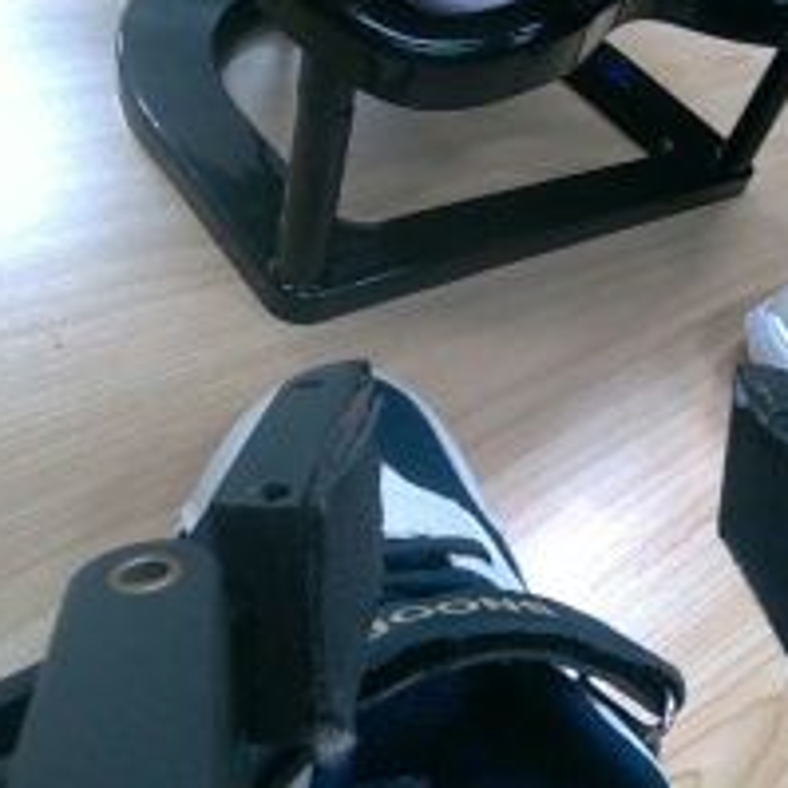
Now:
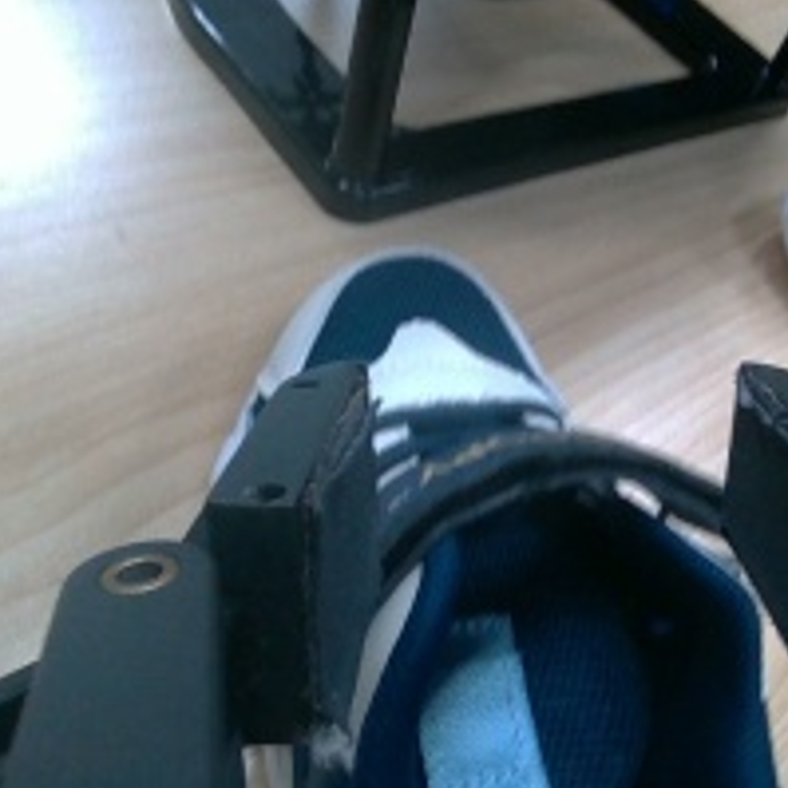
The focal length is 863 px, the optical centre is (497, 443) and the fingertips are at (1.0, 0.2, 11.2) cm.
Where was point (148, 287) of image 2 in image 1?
[83, 399]
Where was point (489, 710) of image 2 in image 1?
out of view
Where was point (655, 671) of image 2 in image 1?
out of view
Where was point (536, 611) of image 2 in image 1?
[455, 774]
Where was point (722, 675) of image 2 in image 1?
out of view
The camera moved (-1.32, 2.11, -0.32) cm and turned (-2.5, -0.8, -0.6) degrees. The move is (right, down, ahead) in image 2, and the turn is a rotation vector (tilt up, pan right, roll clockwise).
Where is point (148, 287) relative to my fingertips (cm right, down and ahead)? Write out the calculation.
In image 1: (83, 399)
Lens distortion: small
Without the rotation = (83, 399) rotated by (2.5, 0.8, 0.6) degrees = (97, 357)
Parallax in y = 357 - 287 = 70 px
Pixels from centre = 357 - 443 = -86 px
Depth = (focal length · move down - pixels from centre · move ahead) / parallax = (863 · 2.11 - (-86) · (-0.32)) / 70 = (1820.93 - 27.52) / 70 = 1793.41 / 70 = 25.6 cm
Right of the camera = (x - centre x) · depth / focal length = (148 - 497) · 25.6 / 863 = -10.4 cm
Down from the camera = (y - centre y) · depth / focal length = (287 - 443) · 25.6 / 863 = -4.6 cm
From the fingertips = (right, down, depth) - fingertips = (-10.4, -4.6, 25.6) - (1.0, 0.2, 11.2) = (-11.4, -4.8, 14.4) cm
Between the fingers? no
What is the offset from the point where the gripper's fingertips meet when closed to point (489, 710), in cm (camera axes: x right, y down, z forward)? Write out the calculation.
In image 1: out of view, so can't triangulate
Depth by eye ≈ 14.6 cm
Right of the camera = (x - centre x) · depth / focal length = (489 - 497) · 14.6 / 863 = -0.1 cm
Down from the camera = (y - centre y) · depth / focal length = (710 - 443) · 14.6 / 863 = 4.5 cm
From the fingertips = (right, down, depth) - fingertips = (-0.1, 4.5, 14.6) - (1.0, 0.2, 11.2) = (-1.1, 4.3, 3.4) cm
Between the fingers? no
